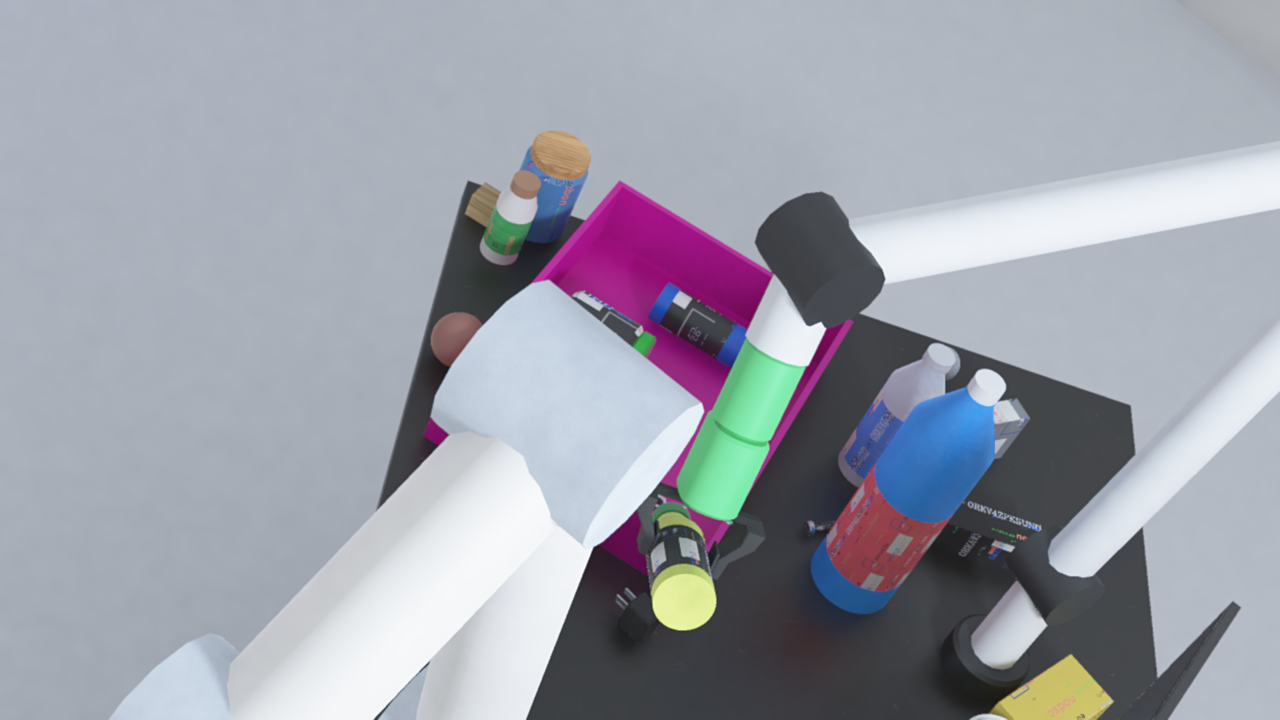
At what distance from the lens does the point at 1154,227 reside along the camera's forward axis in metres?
1.39

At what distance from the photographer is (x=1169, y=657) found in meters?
3.23

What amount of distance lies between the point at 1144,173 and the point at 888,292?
2.23m

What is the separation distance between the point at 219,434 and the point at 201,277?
1.038 feet

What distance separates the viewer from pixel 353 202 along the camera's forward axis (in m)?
3.29

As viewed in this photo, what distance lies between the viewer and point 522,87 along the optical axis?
11.952 feet

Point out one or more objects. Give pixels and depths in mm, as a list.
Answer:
- cube [483, 204]: 2096 mm
- charger [637, 616]: 1788 mm

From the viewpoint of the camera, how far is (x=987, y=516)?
6.619 feet

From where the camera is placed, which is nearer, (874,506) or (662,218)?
(874,506)

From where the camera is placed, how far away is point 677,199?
3.58 m

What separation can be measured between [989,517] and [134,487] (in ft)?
4.31

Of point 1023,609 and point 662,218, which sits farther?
point 662,218

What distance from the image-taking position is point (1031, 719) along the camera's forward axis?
71.21 inches

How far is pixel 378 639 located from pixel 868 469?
3.551 feet

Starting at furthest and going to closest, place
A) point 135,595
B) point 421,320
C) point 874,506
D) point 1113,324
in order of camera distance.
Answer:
1. point 1113,324
2. point 421,320
3. point 135,595
4. point 874,506

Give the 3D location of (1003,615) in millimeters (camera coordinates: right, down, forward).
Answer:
(349, 245, 1853)

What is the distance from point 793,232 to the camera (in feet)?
4.30

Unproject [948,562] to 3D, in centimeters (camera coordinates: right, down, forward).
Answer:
(32.2, 21.1, 201.4)
